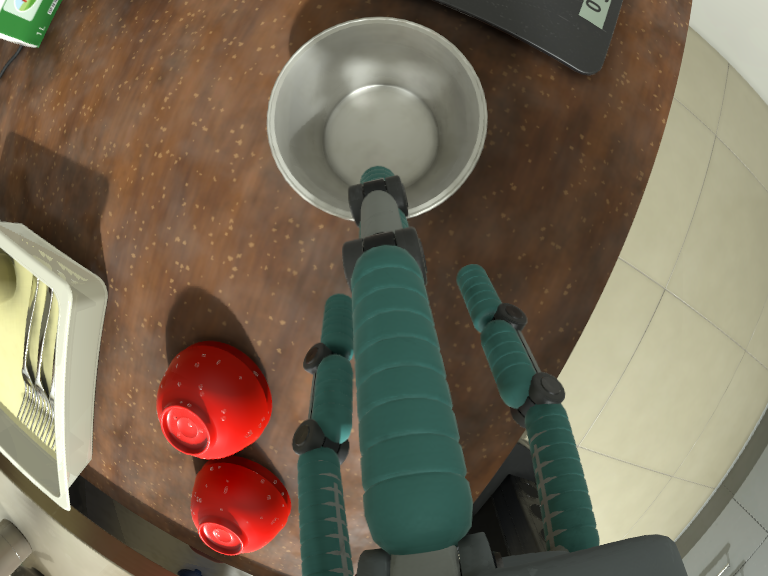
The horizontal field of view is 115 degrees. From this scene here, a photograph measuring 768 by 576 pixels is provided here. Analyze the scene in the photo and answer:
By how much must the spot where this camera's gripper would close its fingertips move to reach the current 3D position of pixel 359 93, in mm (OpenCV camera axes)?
(-26, -146, 97)

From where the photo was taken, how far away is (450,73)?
0.214 m

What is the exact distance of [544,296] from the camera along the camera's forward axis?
0.299 metres

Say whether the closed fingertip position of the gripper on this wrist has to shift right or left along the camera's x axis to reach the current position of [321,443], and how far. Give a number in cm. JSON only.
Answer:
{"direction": "left", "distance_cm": 3.0}

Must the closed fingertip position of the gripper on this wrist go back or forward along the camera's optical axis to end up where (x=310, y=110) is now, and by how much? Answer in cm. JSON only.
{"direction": "forward", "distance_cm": 7.2}

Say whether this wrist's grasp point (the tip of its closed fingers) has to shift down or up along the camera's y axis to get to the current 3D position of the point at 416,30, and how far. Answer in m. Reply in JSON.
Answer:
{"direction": "up", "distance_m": 0.151}

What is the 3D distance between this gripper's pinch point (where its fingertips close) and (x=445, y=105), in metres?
0.145

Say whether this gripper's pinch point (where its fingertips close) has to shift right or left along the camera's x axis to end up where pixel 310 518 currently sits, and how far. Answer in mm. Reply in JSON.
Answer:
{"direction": "left", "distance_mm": 30}

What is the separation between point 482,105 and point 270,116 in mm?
128

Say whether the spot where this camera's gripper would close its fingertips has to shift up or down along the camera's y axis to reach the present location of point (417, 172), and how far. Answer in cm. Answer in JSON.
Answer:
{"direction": "up", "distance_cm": 8.1}

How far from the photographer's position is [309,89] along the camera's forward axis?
0.232 meters

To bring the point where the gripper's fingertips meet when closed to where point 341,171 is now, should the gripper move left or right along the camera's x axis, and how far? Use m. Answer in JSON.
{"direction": "left", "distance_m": 0.040}

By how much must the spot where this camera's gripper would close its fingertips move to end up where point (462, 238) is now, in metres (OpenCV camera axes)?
(0.055, -0.031, 0.118)

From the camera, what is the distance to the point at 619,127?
0.886ft

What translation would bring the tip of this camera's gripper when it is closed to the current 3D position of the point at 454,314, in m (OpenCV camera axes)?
(0.050, 0.029, 0.129)

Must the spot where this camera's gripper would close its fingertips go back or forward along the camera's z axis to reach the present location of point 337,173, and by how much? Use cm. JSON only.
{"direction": "forward", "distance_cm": 10.9}

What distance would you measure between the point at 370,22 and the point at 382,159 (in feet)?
0.356

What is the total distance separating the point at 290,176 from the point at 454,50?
0.417 ft

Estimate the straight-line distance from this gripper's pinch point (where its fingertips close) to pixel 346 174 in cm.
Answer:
14.1

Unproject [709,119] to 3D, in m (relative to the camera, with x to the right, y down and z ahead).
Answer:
(1.135, -0.587, 0.891)
